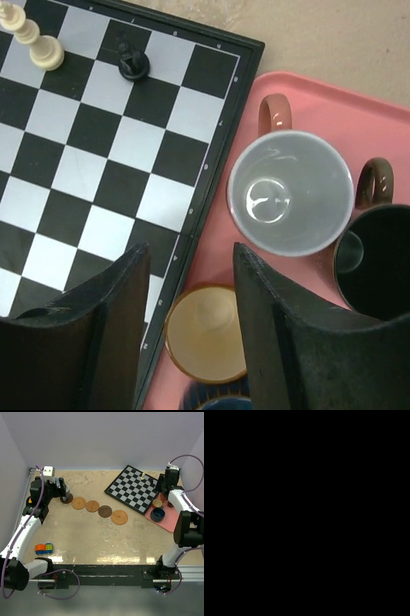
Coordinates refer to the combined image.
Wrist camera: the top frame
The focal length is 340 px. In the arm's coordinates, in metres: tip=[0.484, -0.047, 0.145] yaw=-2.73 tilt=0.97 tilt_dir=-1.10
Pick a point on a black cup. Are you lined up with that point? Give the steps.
Black cup: at (396, 261)
Spot straight below the gripper: (204, 245)
Offset right in the picture ≈ 0.129 m
Offset up in the picture ≈ -0.009 m
Picture right, in the arm's axes = (cos(yaw), sin(yaw)) = (cos(-2.73), sin(-2.73)) = (-0.916, -0.400)
Picture up, in the arm's axes = (-sin(yaw), cos(yaw)) = (0.400, -0.916)
Move = offset right · picture right + offset up · picture up = 0.129 · (-0.916, -0.400) + (-0.009) · (0.400, -0.916) = (-0.122, -0.043) m
New position = tip + move = (0.484, -0.047) + (-0.122, -0.043) = (0.362, -0.090) m
Distance to move = √((-0.122)² + (-0.043)²) = 0.129 m
Lined up (within 0.02 m)? 0.129 ≥ 0.02, so no
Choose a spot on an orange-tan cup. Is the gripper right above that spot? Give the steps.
Orange-tan cup: at (206, 334)
Spot straight below the gripper: (204, 245)
Offset right in the picture ≈ 0.004 m
Offset up in the picture ≈ -0.056 m
Picture right, in the arm's axes = (cos(yaw), sin(yaw)) = (cos(-2.73), sin(-2.73)) = (-0.916, -0.400)
Picture up, in the arm's axes = (-sin(yaw), cos(yaw)) = (0.400, -0.916)
Move = offset right · picture right + offset up · picture up = 0.004 · (-0.916, -0.400) + (-0.056) · (0.400, -0.916) = (-0.026, 0.050) m
New position = tip + move = (0.484, -0.047) + (-0.026, 0.050) = (0.458, 0.003) m
Distance to move = √((-0.026)² + 0.050²) = 0.056 m
Lined up (within 0.02 m)? 0.056 ≥ 0.02, so no
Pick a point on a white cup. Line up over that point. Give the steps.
White cup: at (291, 204)
Spot straight below the gripper: (204, 245)
Offset right in the picture ≈ 0.066 m
Offset up in the picture ≈ 0.031 m
Picture right, in the arm's axes = (cos(yaw), sin(yaw)) = (cos(-2.73), sin(-2.73)) = (-0.916, -0.400)
Picture up, in the arm's axes = (-sin(yaw), cos(yaw)) = (0.400, -0.916)
Move = offset right · picture right + offset up · picture up = 0.066 · (-0.916, -0.400) + 0.031 · (0.400, -0.916) = (-0.048, -0.055) m
New position = tip + move = (0.484, -0.047) + (-0.048, -0.055) = (0.436, -0.102) m
Distance to move = √((-0.048)² + (-0.055)²) = 0.073 m
Lined up already (within 0.02 m)? 0.073 ≥ 0.02, so no
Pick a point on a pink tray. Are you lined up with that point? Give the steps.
Pink tray: at (401, 145)
Spot straight below the gripper: (204, 245)
Offset right in the picture ≈ 0.154 m
Offset up in the picture ≈ 0.079 m
Picture right, in the arm's axes = (cos(yaw), sin(yaw)) = (cos(-2.73), sin(-2.73)) = (-0.916, -0.400)
Picture up, in the arm's axes = (-sin(yaw), cos(yaw)) = (0.400, -0.916)
Move = offset right · picture right + offset up · picture up = 0.154 · (-0.916, -0.400) + 0.079 · (0.400, -0.916) = (-0.109, -0.134) m
New position = tip + move = (0.484, -0.047) + (-0.109, -0.134) = (0.375, -0.181) m
Distance to move = √((-0.109)² + (-0.134)²) = 0.173 m
Lined up (within 0.02 m)? 0.173 ≥ 0.02, so no
